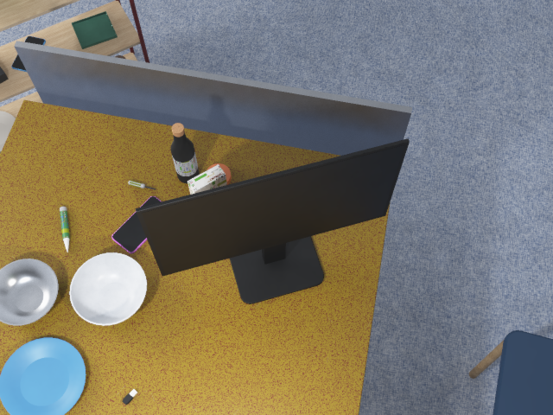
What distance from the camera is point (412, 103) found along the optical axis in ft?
9.652

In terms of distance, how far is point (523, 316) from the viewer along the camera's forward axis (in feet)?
8.301

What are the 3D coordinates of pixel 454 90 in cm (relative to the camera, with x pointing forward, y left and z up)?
(297.2, -75.3, 49.6)

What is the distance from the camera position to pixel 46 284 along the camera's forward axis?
1.772m

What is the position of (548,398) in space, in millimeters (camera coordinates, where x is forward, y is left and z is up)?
(1949, -756, -530)

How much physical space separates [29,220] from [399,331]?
52.54 inches

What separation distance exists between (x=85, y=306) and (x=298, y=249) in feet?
1.815

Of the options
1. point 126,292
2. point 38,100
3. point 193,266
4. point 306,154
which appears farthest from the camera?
point 38,100

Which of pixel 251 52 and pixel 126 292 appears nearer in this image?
pixel 126 292

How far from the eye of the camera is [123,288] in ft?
5.819

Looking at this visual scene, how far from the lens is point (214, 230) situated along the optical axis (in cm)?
151.0

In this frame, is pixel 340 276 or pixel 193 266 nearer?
pixel 193 266

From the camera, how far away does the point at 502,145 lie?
285.0cm

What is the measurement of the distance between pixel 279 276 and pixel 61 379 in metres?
0.581

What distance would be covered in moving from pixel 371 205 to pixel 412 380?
102.8cm

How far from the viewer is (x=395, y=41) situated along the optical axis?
308.6 centimetres

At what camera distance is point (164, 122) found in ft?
7.025
